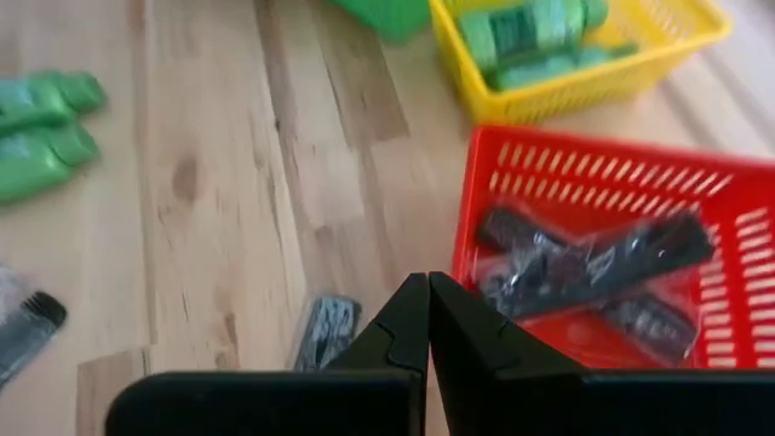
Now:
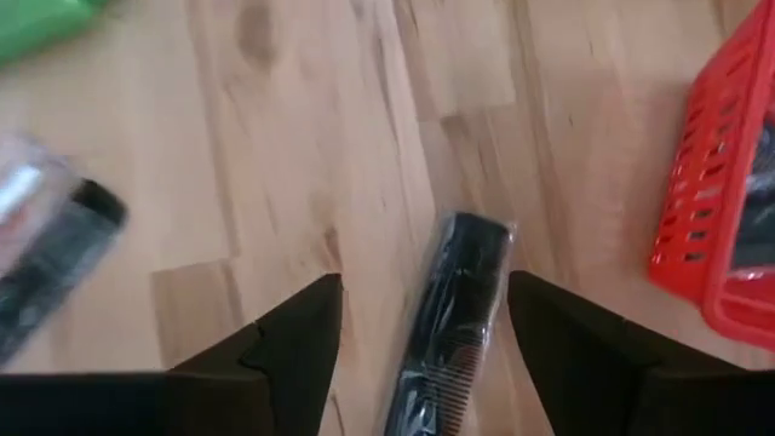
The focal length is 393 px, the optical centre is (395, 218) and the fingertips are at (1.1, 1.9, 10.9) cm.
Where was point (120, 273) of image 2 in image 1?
[53, 365]
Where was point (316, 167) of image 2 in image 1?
[222, 269]
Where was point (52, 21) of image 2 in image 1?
[33, 179]
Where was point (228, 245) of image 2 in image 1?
[148, 335]
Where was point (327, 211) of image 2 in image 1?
[228, 301]
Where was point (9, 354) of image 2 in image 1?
out of view
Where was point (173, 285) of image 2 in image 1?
[96, 372]
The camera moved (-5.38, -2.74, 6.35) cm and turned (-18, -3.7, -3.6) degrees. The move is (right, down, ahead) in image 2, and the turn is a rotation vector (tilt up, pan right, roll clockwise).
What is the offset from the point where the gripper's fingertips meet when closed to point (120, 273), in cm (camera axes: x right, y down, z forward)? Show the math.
Match in image 1: (53, 365)
Lens distortion: small
With the camera's turn undone = (53, 365) rotated by (18, 3.7, 3.6) degrees = (108, 213)
Disparity in y = 213 − 273 = -60 px
Pixels from centre = 213 − 218 = -5 px
Depth = (focal length × move down − pixels from centre × move ahead) / disparity = (393 × (-2.74) − (-5) × 6.35) / (-60) = (-1076.82 − (-31.75)) / (-60) = -1045.07 / (-60) = 17.4 cm
Right of the camera ≈ -12.3 cm
Down from the camera ≈ 2.5 cm
From the fingertips = (right, down, depth) − fingertips = (-12.3, 2.5, 17.4) − (1.1, 1.9, 10.9) = (-13.4, 0.6, 6.5) cm
Is that point where the fingertips would close? no
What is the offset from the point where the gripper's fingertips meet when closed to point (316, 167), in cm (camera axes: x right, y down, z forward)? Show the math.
Match in image 1: (222, 269)
Lens distortion: small
With the camera's turn undone = (222, 269) rotated by (18, 3.7, 3.6) degrees = (251, 135)
Disparity in x = 251 − 316 = -65 px
Pixels from centre = 251 − 395 = -144 px
Depth = (focal length × move right − pixels from centre × move ahead) / disparity = (393 × (-5.38) − (-144) × 6.35) / (-65) = (-2114.34 − (-914.4)) / (-65) = -1199.94 / (-65) = 18.5 cm
Right of the camera = (x − centre x) × depth / focal length = (316 − 395) × 18.5 / 393 = -3.7 cm
Down from the camera = (y − centre y) × depth / focal length = (167 − 218) × 18.5 / 393 = -2.4 cm
From the fingertips = (right, down, depth) − fingertips = (-3.7, -2.4, 18.5) − (1.1, 1.9, 10.9) = (-4.8, -4.3, 7.6) cm
Is that point where the fingertips would close? no
